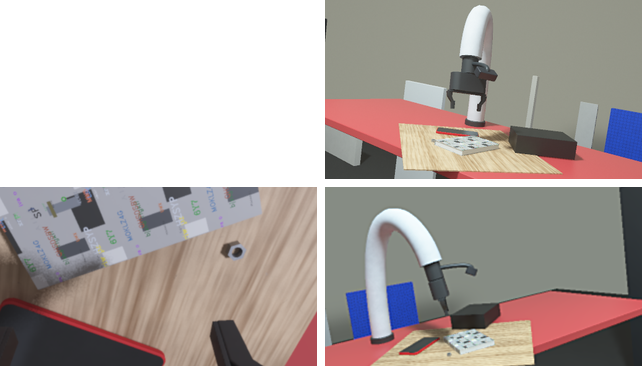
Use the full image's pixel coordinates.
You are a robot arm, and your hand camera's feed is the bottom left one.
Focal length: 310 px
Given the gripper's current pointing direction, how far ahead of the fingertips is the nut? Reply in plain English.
Something like 10.5 cm.
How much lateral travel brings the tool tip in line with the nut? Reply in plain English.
Close to 9.3 cm right.
